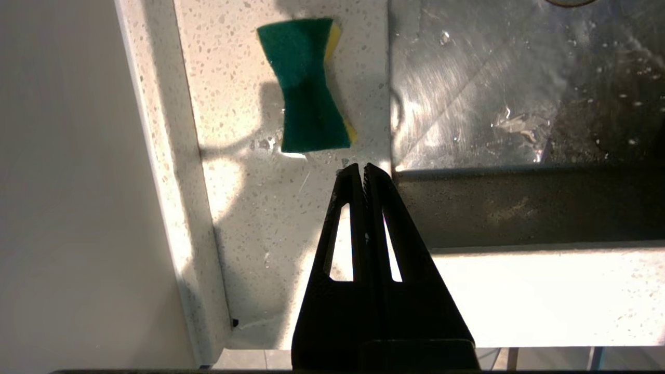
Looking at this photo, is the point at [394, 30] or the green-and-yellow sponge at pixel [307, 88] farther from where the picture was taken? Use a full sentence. For the point at [394, 30] versus the green-and-yellow sponge at pixel [307, 88], the deeper object is the point at [394, 30].
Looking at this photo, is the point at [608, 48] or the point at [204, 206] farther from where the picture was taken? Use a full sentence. For the point at [608, 48] versus the point at [204, 206], the deeper object is the point at [608, 48].
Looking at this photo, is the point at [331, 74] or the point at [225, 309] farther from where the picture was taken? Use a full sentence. For the point at [331, 74] versus the point at [225, 309], the deeper object is the point at [225, 309].
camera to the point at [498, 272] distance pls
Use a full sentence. Relative to the camera, the point at [498, 272] sits at a depth of 288 mm.
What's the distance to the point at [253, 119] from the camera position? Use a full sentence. The point at [253, 119] sits 269 mm from the camera.
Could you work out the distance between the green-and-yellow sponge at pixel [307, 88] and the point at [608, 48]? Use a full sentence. Between the green-and-yellow sponge at pixel [307, 88] and the point at [608, 48], the distance is 409 mm.
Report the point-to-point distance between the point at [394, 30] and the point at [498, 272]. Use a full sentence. Taking depth into account, the point at [394, 30] and the point at [498, 272] are 317 mm apart.
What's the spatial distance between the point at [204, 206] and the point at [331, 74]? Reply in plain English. Straight-line distance, the point at [204, 206] to the point at [331, 74]: 149 mm.
